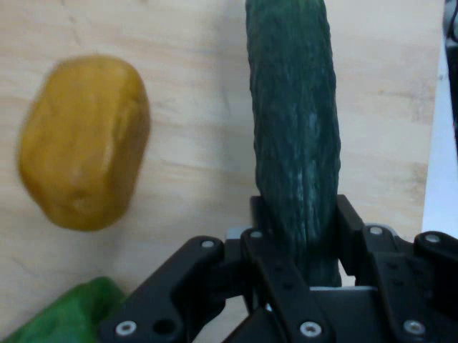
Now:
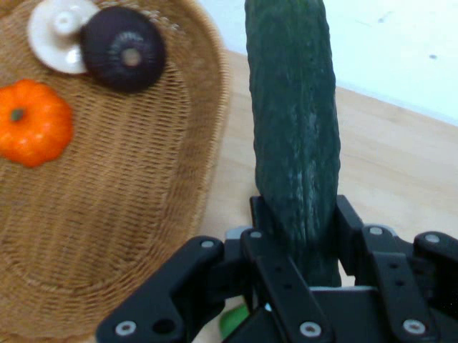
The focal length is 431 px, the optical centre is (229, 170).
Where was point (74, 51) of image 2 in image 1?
out of view
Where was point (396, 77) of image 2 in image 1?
out of view
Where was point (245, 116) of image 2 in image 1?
out of view
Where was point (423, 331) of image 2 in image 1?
on the gripper
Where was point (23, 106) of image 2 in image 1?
out of view
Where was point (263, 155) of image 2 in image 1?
moved
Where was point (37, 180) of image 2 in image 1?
out of view
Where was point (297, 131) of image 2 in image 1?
moved
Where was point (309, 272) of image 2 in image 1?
moved
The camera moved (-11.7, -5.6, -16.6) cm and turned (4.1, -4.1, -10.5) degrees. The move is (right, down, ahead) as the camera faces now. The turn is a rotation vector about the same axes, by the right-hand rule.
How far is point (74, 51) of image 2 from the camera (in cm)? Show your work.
Match in image 1: out of view, so can't triangulate
Depth by eye ≈ 42.0 cm
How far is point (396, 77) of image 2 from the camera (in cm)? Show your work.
Match in image 1: out of view, so can't triangulate
Depth by eye ≈ 45.7 cm
